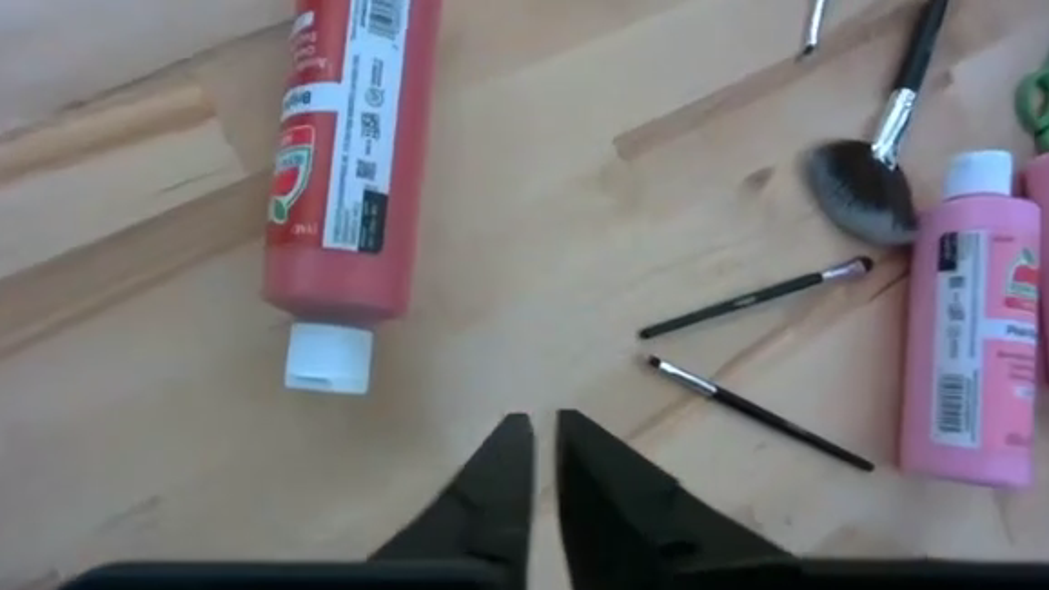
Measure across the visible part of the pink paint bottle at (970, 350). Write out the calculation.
True size ≈ 16.1 cm
Edge pixels: (965, 479), (978, 153)
Apparent size = √((978 − 965)² + (479 − 153)²) = 326 px
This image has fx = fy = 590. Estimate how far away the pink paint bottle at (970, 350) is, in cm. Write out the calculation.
Distance = focal length × true size / apparent size = 590 × 16.1 / 326 = 29.1 cm
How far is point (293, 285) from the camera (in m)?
0.184
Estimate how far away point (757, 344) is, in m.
0.284
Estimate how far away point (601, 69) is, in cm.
26.6
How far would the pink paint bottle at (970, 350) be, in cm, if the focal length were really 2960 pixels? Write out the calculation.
Distance = focal length × true size / apparent size = 2960 × 16.1 / 326 = 146.2 cm
